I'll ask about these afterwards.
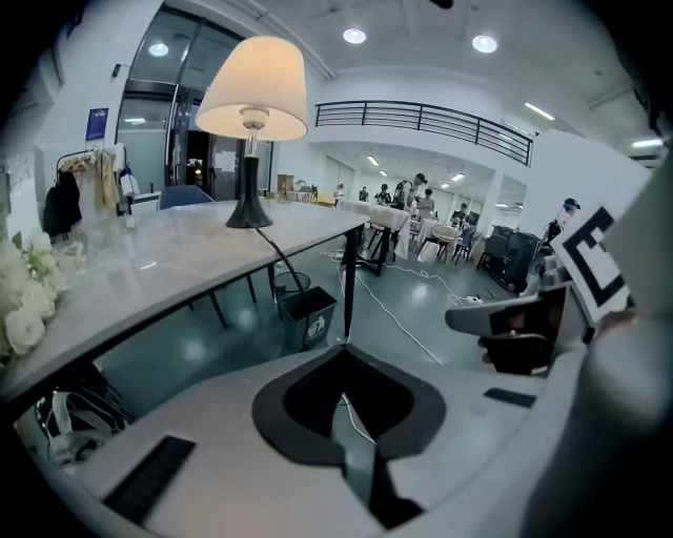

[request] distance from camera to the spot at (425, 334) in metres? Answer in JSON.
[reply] {"answer_m": 1.03}
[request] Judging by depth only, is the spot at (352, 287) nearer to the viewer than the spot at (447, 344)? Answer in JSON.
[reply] {"answer": true}
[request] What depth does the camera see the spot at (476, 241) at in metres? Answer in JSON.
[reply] {"answer_m": 2.93}
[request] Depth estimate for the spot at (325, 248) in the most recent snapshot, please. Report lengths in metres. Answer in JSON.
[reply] {"answer_m": 2.29}
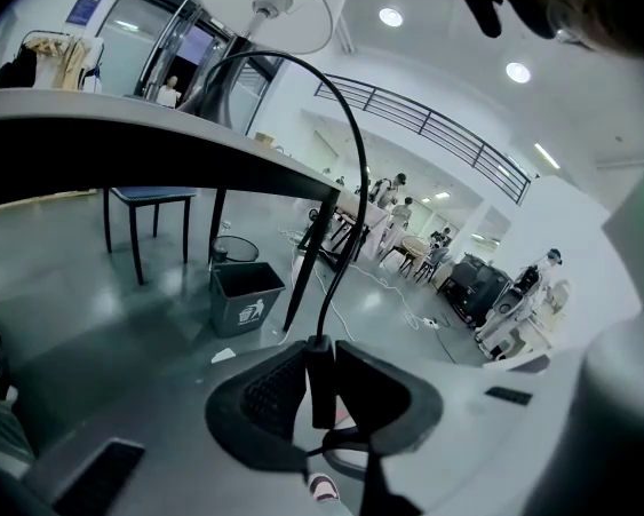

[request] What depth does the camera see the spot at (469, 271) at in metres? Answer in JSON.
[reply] {"answer_m": 2.51}
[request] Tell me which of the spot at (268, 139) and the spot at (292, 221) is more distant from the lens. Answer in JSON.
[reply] {"answer": "spot at (268, 139)"}
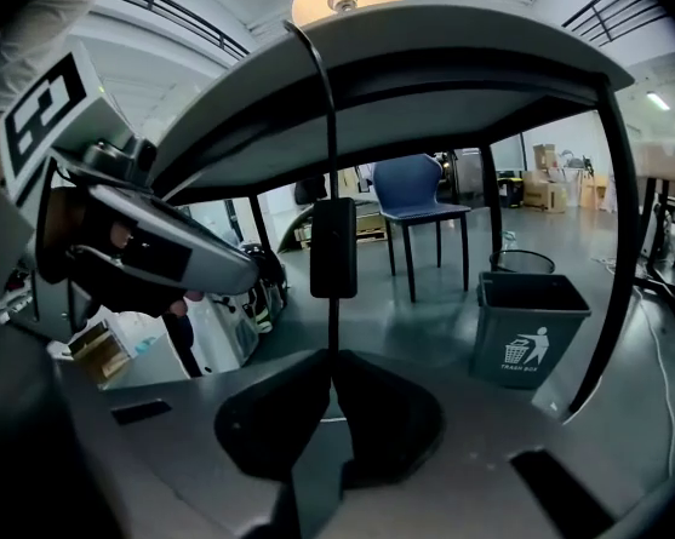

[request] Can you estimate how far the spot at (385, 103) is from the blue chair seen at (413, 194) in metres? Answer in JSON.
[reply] {"answer_m": 0.90}
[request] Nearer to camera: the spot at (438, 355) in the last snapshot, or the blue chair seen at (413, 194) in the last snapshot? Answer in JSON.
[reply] {"answer": "spot at (438, 355) in the last snapshot"}
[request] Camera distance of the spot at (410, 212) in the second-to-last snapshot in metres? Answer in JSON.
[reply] {"answer_m": 4.24}
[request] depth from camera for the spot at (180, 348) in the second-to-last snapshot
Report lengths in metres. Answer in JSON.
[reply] {"answer_m": 0.50}
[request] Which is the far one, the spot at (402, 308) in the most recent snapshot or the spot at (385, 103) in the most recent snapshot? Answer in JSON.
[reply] {"answer": "spot at (402, 308) in the most recent snapshot"}
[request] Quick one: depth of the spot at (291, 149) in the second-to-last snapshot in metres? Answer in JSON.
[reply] {"answer_m": 4.43}
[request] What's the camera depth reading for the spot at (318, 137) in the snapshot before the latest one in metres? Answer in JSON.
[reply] {"answer_m": 4.93}
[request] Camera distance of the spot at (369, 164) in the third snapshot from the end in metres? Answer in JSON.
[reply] {"answer_m": 4.86}
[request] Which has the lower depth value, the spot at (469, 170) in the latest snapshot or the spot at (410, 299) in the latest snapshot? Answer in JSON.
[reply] {"answer": "spot at (410, 299) in the latest snapshot"}
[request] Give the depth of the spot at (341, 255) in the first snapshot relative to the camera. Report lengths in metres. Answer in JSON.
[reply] {"answer_m": 2.12}
